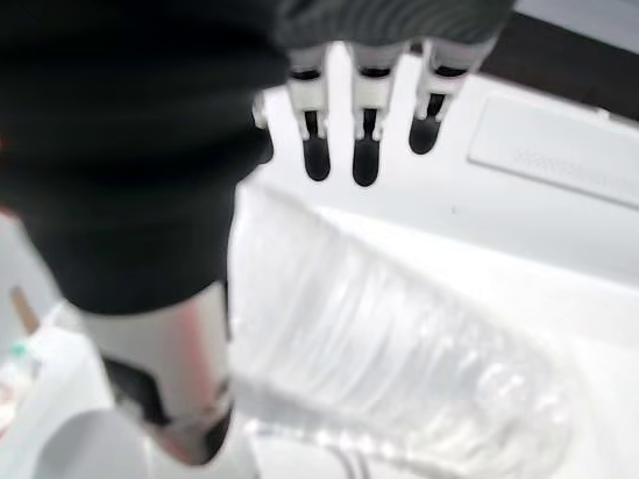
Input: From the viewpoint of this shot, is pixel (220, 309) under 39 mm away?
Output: Nope
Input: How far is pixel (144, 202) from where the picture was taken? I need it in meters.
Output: About 0.064 m
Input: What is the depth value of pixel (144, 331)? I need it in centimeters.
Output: About 8.5 cm
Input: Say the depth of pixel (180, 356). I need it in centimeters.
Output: About 8.9 cm
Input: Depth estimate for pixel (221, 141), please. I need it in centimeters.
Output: About 6.1 cm
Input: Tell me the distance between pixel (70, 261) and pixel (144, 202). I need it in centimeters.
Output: About 2.7 cm
